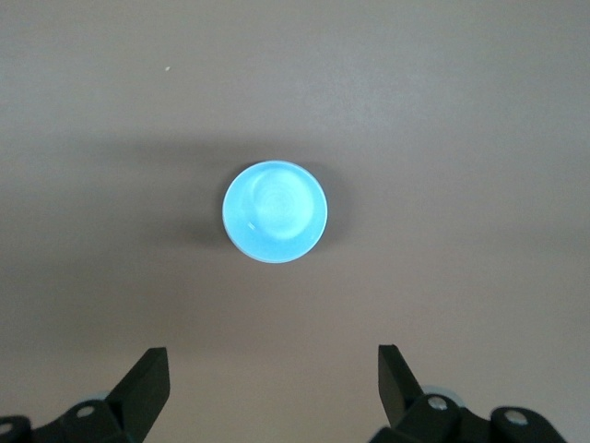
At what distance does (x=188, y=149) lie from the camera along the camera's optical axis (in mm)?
435

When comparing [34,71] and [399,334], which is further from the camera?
[399,334]

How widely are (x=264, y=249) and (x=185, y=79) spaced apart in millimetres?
221

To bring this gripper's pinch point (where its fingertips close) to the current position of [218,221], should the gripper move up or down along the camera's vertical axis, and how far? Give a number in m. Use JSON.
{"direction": "up", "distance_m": 0.061}

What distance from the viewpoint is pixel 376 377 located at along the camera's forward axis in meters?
0.527

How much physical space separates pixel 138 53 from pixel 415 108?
330 millimetres

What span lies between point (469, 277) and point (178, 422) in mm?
480

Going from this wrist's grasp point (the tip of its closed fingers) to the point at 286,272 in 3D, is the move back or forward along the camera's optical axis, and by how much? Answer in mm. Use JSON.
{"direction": "forward", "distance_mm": 317}

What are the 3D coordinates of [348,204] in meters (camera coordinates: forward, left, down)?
(0.458, -0.066, -0.024)

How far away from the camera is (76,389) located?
1.704 feet

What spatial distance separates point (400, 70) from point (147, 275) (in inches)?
16.21

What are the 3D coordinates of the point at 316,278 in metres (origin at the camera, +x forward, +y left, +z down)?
(0.484, -0.026, 0.075)

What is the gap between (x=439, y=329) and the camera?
50.8 centimetres

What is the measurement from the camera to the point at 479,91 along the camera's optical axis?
0.425 m

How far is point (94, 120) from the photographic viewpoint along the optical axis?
423mm

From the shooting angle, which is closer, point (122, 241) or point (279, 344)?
point (122, 241)

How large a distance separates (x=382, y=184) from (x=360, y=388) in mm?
306

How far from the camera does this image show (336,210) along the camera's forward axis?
0.460 m

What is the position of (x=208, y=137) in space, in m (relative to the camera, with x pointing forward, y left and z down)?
(0.432, 0.107, -0.103)

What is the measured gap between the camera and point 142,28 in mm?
398

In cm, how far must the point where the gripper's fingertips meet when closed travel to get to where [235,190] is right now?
28.2

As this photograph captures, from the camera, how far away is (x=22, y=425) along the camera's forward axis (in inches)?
3.84

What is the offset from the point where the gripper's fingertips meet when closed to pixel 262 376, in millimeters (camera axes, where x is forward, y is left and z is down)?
(358, 41, 165)

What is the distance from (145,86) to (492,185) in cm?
44.5

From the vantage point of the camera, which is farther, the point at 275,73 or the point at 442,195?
the point at 442,195
